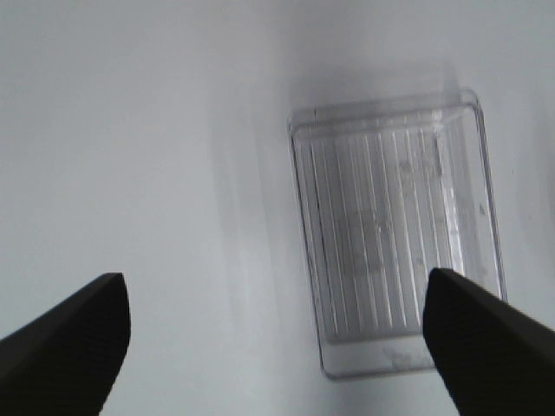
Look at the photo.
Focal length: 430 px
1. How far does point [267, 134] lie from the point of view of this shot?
around 13.8in
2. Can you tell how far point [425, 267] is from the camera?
around 13.7in
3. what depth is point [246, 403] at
around 13.8in
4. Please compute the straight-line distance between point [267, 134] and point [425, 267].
around 6.6in
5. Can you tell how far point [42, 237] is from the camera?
around 13.9in
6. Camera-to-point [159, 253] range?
around 13.8in
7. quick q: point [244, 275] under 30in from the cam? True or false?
true
